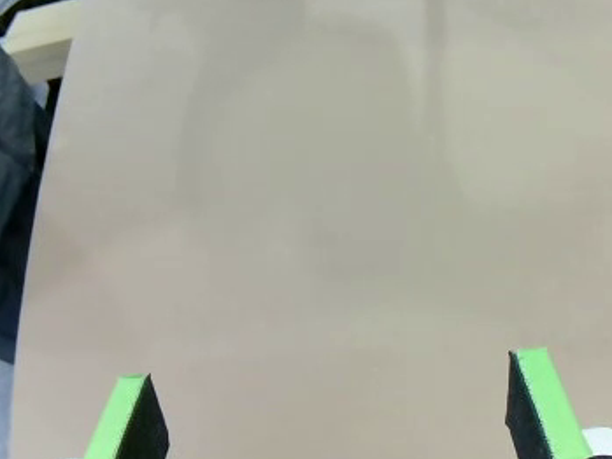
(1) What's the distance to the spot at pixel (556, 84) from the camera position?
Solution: approx. 53.1 cm
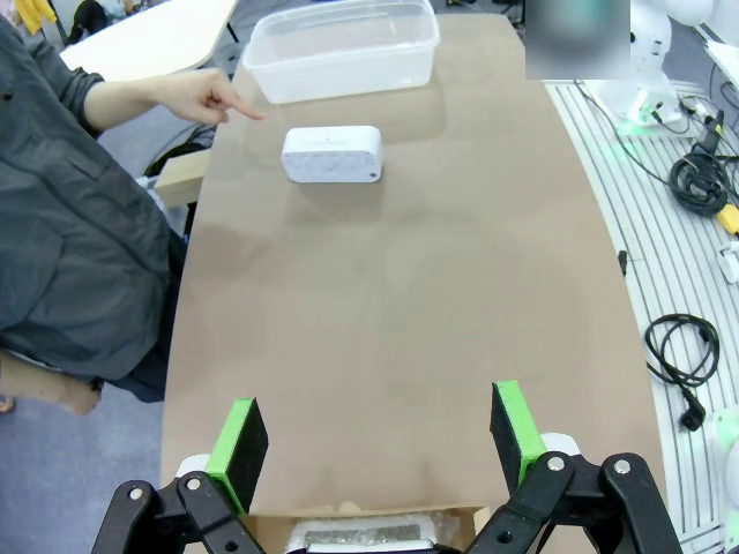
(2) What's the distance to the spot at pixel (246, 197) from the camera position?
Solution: approx. 60.6 cm
